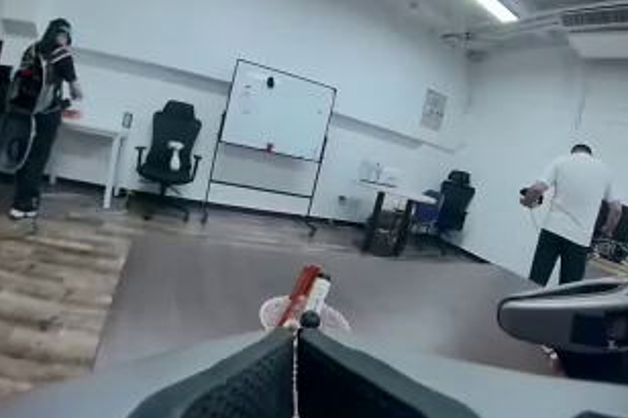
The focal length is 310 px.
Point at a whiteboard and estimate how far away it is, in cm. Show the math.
Pixel: (280, 113)
Opposite edges: (230, 100), (327, 123)
Size in the image = sqrt((327 - 230)^2 + (123 - 100)^2) = 100 px
True size ≈ 112.9 cm
Distance = focal length * true size / size in the image = 310 * 112.9 / 100 = 350.0 cm
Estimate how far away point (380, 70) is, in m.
3.797
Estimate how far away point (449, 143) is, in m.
4.445
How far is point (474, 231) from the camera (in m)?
3.984
